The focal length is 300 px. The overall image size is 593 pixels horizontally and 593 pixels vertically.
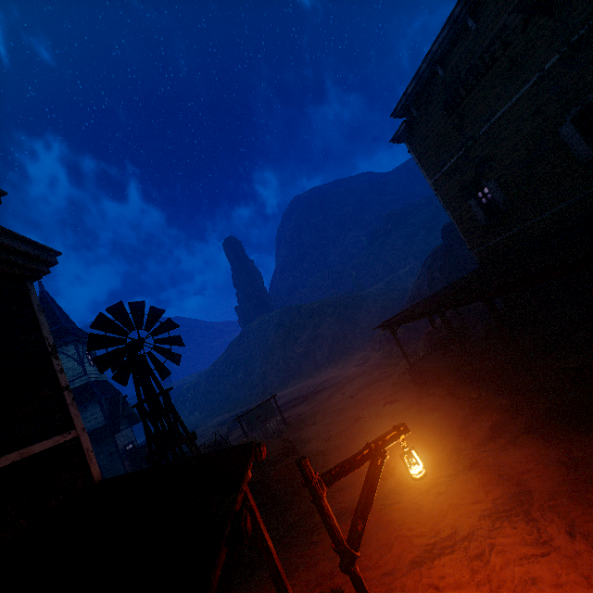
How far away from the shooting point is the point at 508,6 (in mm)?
9430

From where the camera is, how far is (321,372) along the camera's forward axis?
4078 cm

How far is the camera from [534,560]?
15.7 ft

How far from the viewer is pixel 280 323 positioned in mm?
59312

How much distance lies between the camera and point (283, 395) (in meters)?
37.3

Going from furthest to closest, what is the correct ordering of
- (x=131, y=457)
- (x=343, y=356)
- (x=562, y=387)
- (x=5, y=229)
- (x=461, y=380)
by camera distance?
(x=343, y=356), (x=131, y=457), (x=461, y=380), (x=562, y=387), (x=5, y=229)

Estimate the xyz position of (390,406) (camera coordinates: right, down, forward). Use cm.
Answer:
(471, 550, 1485)

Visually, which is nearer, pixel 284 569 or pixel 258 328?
pixel 284 569

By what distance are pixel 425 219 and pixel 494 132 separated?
63.5m

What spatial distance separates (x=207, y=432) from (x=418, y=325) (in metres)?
28.8

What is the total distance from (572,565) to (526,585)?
0.73m

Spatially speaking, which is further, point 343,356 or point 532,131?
point 343,356

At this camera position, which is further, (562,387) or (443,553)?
(562,387)

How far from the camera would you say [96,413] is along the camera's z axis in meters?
23.1

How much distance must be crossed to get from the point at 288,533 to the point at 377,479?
6.71m

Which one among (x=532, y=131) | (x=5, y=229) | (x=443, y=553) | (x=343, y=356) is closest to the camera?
(x=5, y=229)

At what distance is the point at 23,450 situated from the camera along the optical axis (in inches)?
137

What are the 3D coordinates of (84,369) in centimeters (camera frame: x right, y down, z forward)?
(-1715, 589, 2402)

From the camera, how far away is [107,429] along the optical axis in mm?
22625

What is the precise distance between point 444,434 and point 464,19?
47.5 ft

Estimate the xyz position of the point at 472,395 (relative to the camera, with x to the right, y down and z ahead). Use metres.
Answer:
(6.60, 3.71, 11.14)

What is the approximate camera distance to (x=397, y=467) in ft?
30.6

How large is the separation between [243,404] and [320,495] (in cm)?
4886
